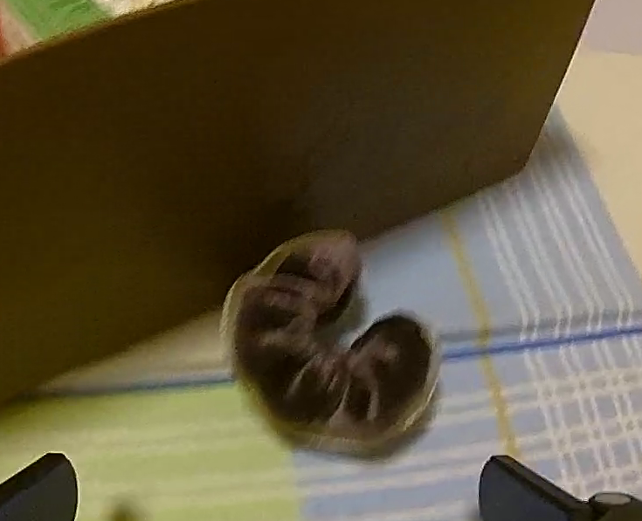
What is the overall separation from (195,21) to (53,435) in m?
0.134

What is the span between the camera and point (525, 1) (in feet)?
0.585

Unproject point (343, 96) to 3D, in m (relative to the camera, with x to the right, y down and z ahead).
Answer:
(0.006, -0.043, 0.168)

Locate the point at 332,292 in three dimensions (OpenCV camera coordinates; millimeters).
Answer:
(3, 9, 187)

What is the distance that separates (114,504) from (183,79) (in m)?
0.123

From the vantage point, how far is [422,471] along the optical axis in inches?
7.52

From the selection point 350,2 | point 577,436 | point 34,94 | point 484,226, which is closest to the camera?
point 34,94

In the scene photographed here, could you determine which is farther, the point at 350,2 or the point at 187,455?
the point at 187,455

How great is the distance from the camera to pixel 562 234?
252 mm

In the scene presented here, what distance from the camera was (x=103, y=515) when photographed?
0.174m

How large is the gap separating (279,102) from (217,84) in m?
0.020

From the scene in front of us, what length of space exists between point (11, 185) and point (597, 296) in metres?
0.205

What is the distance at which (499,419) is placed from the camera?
0.667ft

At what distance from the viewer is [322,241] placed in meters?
0.193

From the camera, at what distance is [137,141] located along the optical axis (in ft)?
0.460

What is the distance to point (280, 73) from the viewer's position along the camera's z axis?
149mm

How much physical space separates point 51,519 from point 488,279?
172 millimetres

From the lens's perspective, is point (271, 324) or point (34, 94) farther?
point (271, 324)

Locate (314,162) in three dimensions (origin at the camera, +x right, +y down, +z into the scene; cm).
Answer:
(-0.2, -2.8, 18.4)

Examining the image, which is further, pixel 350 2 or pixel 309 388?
pixel 309 388

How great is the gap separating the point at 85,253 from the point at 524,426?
14.6cm

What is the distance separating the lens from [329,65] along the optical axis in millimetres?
157

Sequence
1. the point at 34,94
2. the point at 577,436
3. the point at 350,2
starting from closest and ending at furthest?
the point at 34,94 → the point at 350,2 → the point at 577,436
